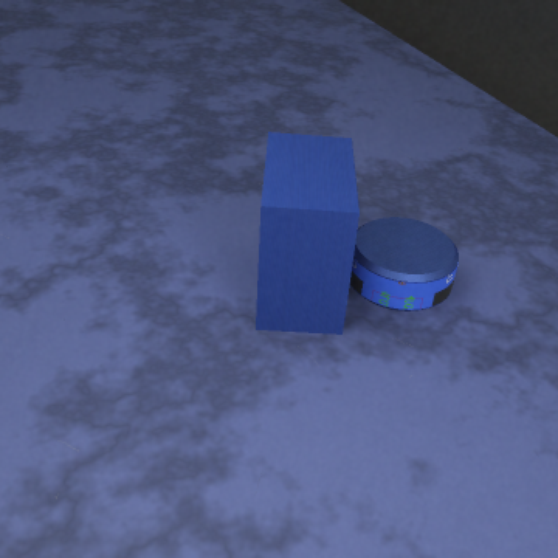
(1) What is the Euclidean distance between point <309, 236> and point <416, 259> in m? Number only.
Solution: 0.109
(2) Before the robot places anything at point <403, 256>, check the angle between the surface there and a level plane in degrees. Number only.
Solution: 0
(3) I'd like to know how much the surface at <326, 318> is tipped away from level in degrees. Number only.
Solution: 90
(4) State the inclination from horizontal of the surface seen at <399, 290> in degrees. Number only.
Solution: 90
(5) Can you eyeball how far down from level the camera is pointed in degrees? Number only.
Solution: 37
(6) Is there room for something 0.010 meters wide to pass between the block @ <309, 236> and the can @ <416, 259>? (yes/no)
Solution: no
